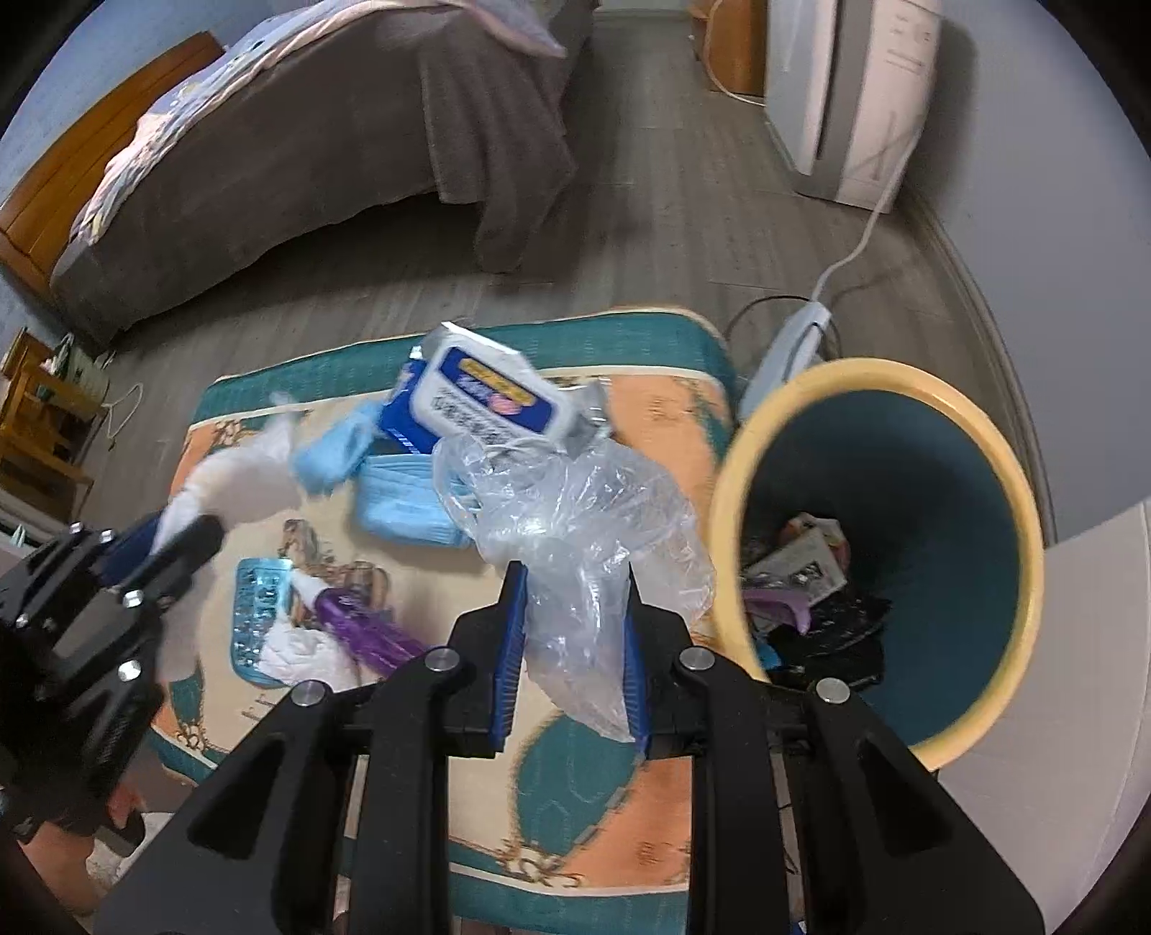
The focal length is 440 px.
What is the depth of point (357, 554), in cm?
27.5
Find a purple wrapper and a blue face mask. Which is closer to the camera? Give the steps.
Purple wrapper: pixel (369, 634), depth ≈ 22.4 cm
Blue face mask: pixel (397, 504), depth ≈ 24.9 cm
Depths: 22.4 < 24.9
Answer: purple wrapper
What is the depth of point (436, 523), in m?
0.242
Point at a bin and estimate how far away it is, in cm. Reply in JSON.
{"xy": [877, 446], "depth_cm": 28.1}
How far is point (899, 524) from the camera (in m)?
0.325
